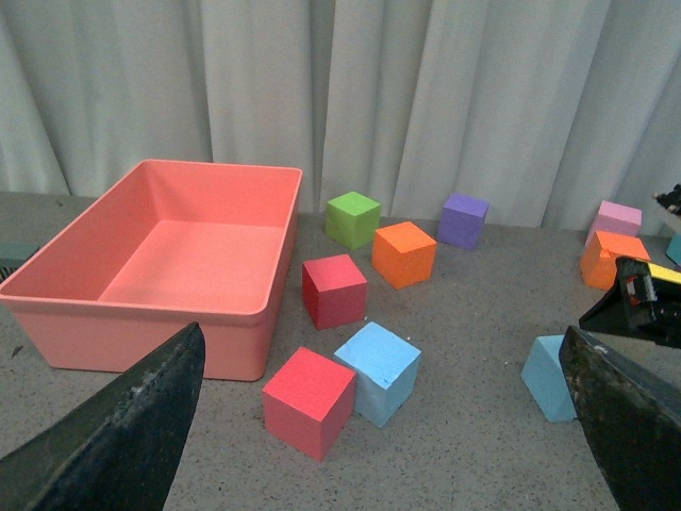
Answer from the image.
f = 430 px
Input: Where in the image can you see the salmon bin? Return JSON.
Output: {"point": [139, 335]}
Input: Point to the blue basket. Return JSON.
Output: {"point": null}
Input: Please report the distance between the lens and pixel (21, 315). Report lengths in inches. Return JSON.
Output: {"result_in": 14.8}
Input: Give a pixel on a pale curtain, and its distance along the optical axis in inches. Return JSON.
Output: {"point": [320, 86], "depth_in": 25.6}
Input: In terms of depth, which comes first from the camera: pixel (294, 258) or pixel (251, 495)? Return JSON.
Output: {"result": "pixel (251, 495)"}
